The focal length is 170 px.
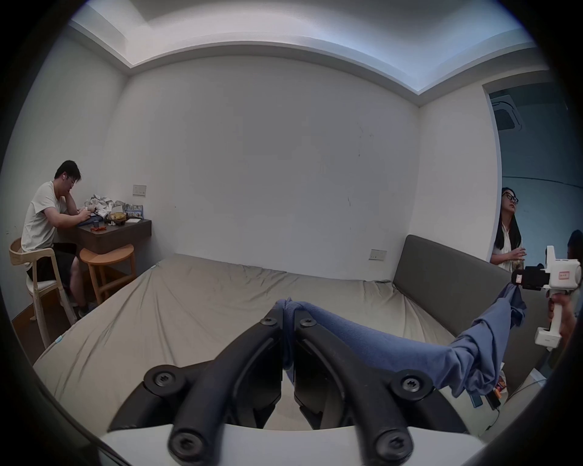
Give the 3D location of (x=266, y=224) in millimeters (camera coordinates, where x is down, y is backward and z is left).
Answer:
(-71, -1269, 186)

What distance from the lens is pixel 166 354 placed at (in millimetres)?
404

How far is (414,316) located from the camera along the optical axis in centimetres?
89.5

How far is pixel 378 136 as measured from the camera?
1.200 metres

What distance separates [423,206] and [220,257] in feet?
5.832

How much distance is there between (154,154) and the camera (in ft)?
3.463

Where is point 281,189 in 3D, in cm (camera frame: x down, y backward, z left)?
(-32.4, -122.8, 7.7)

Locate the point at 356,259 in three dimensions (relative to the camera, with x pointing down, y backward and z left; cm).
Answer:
(21.6, -139.5, -55.3)

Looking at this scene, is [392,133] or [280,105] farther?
[392,133]

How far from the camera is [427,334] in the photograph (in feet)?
2.306

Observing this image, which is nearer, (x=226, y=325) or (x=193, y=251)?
(x=226, y=325)

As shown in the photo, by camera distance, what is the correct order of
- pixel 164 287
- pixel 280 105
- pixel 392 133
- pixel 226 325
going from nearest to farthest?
pixel 226 325 < pixel 164 287 < pixel 280 105 < pixel 392 133

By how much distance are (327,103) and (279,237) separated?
1.150 meters

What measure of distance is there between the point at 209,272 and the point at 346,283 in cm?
105.5

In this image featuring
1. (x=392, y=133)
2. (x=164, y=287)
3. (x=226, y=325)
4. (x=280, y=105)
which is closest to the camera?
(x=226, y=325)

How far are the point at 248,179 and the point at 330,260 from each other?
35.22 inches

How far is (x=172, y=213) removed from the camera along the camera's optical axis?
3.876 ft

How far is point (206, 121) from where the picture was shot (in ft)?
3.477

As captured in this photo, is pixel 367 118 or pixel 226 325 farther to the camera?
pixel 367 118

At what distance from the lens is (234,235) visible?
49.80 inches

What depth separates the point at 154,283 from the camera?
77.6 centimetres

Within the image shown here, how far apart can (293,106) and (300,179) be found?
600 millimetres

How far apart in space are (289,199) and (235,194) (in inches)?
15.77
